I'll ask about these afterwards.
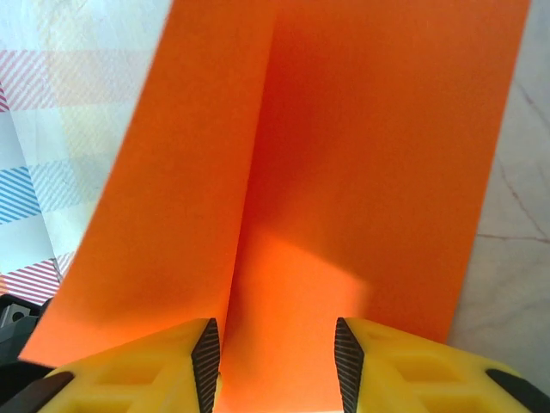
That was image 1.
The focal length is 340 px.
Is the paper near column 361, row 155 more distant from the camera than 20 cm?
nope
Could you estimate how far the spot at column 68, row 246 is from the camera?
It's roughly 44.7 cm from the lens.
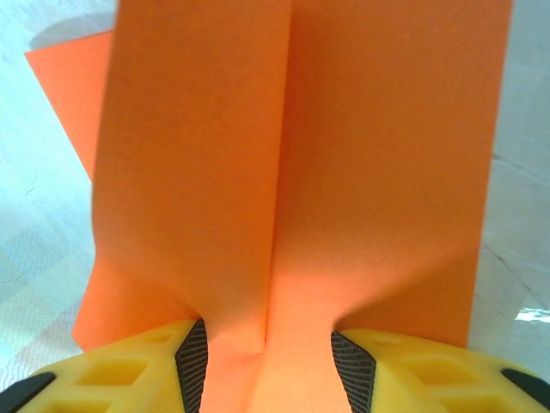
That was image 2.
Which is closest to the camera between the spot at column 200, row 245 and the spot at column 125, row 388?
That's the spot at column 125, row 388.
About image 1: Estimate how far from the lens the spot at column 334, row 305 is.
9.8 cm or so.
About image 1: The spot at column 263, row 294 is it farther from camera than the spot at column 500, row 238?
yep
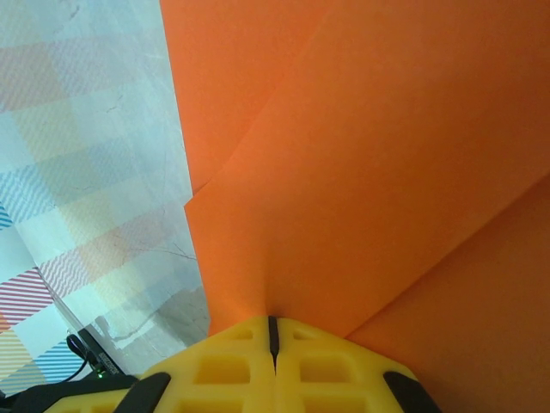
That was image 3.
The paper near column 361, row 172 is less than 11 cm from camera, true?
yep
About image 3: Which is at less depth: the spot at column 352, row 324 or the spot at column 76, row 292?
It looks like the spot at column 352, row 324 is nearer.
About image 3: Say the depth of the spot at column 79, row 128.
Maybe 13.4 cm.
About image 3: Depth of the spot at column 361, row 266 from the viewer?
Estimated at 6.3 cm.
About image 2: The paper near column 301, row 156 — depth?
Depth: 5.8 cm.
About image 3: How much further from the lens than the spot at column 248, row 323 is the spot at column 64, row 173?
That's about 9.6 cm.
